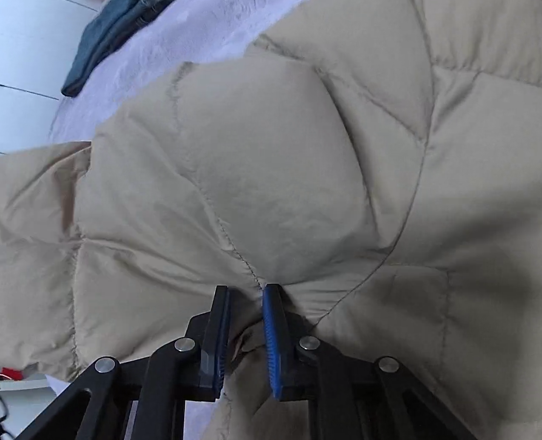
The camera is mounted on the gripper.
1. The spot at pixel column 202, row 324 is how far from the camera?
~8.4cm.
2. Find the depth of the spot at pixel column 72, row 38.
~97.5cm.
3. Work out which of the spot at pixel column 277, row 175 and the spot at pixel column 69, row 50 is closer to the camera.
The spot at pixel column 277, row 175.
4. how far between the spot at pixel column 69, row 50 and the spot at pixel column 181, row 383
~187.8cm.
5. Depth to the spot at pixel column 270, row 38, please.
~10.4cm.
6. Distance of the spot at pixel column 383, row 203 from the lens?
~7.9cm.
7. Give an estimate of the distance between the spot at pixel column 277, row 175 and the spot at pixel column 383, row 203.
~3.7cm.
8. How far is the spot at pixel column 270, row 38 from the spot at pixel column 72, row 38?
~184.8cm.
